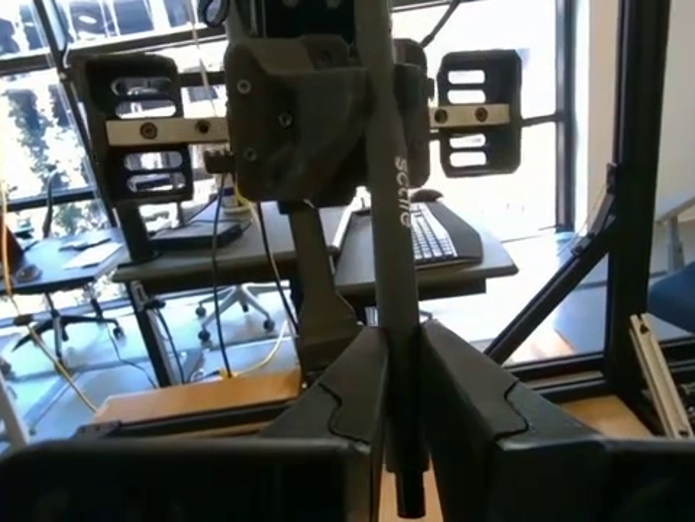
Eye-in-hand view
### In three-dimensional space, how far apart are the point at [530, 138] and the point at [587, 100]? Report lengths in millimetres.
Roughly 442 millimetres.

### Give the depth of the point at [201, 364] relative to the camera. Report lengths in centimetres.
Roughly 233.9 centimetres from the viewpoint.

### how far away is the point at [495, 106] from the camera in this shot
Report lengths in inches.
Close to 9.3 inches.

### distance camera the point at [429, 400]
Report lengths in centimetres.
That's 9.2 centimetres.

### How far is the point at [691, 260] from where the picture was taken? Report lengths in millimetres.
Roughly 1519 millimetres from the viewpoint.

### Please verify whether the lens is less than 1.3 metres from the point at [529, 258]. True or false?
False.

